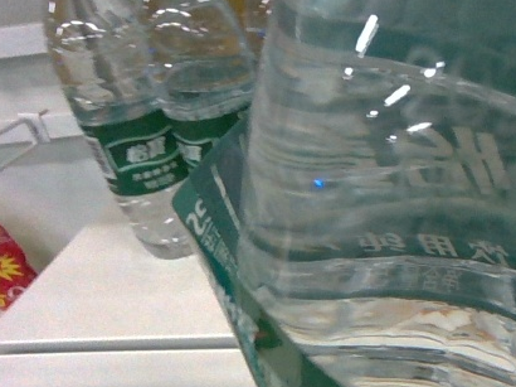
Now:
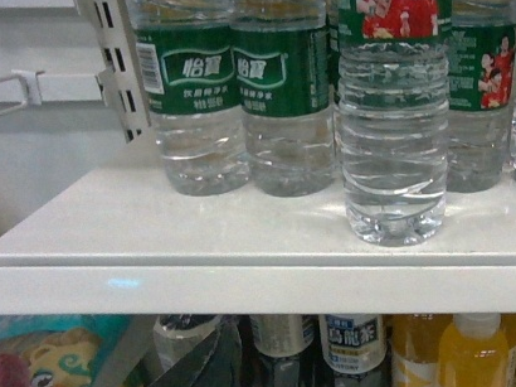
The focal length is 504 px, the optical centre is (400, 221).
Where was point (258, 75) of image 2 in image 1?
[196, 157]
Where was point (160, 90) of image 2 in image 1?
[112, 175]
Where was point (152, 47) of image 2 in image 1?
[96, 140]
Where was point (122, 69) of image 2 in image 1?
hidden
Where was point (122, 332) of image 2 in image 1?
hidden
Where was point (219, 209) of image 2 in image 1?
[185, 276]
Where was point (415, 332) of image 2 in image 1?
hidden
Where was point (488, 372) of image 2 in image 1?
out of view
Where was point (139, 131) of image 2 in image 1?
hidden
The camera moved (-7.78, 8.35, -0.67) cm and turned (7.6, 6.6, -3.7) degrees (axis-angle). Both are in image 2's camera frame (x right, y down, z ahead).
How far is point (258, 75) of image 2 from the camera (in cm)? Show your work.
In image 1: (196, 157)
Lens distortion: small
With the camera's turn undone = (196, 157) rotated by (-7.6, -6.6, 3.7) degrees = (130, 207)
Parallax in y = 207 - 75 = 132 px
Pixels from centre = 207 - 221 = -14 px
Depth = (focal length * move down - pixels from centre * move ahead) / parallax = (504 * 8.35 - (-14) * (-0.67)) / 132 = (4208.4 - 9.38) / 132 = 4199.02 / 132 = 31.8 cm
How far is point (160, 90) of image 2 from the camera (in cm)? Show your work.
In image 1: (112, 175)
Lens distortion: small
With the camera's turn undone = (112, 175) rotated by (-7.6, -6.6, 3.7) degrees = (33, 219)
Parallax in y = 219 - 90 = 129 px
Pixels from centre = 219 - 221 = -2 px
Depth = (focal length * move down - pixels from centre * move ahead) / parallax = (504 * 8.35 - (-2) * (-0.67)) / 129 = (4208.4 - 1.34) / 129 = 4207.06 / 129 = 32.6 cm
